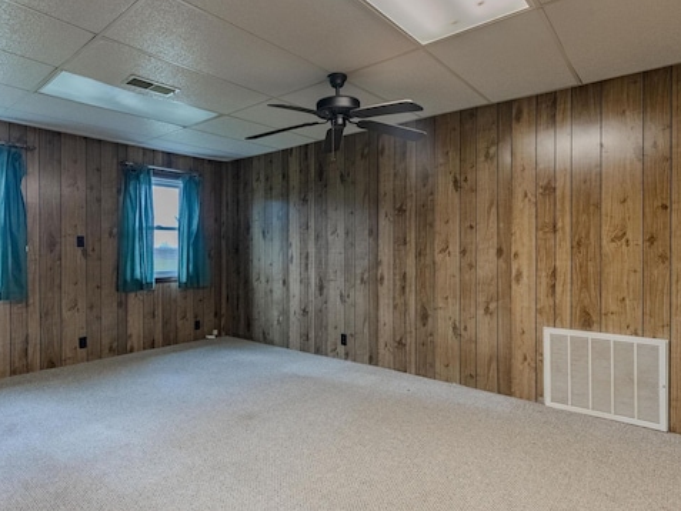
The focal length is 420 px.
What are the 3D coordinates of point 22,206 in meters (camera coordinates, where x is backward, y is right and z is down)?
(-4.10, -3.10, -0.48)

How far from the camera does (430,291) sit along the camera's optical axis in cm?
402

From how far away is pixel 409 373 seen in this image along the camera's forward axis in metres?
4.15

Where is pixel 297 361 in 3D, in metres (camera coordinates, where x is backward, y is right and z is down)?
(-4.59, -0.47, 1.16)

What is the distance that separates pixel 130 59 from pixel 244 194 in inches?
121

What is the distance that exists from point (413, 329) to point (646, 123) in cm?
245

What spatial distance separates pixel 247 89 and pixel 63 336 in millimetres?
3316

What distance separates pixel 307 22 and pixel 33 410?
3.36 metres

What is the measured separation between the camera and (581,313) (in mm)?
3222

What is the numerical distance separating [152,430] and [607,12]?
3638 mm

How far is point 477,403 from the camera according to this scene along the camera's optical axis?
3.38 meters

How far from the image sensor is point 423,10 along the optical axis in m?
2.27

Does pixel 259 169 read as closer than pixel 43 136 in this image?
No

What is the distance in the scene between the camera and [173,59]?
2.70 meters

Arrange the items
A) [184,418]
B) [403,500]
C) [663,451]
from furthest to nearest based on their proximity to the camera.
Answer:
1. [184,418]
2. [663,451]
3. [403,500]

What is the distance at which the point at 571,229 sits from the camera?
10.7ft

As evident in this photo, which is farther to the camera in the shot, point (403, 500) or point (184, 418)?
point (184, 418)

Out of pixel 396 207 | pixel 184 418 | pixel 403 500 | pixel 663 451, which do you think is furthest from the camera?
pixel 396 207

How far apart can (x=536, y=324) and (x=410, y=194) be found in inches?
63.7

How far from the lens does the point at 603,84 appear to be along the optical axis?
3114 mm

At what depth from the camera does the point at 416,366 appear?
412cm

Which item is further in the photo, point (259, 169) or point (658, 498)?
point (259, 169)

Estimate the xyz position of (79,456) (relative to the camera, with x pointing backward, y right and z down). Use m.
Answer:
(-2.46, -1.53, 1.18)
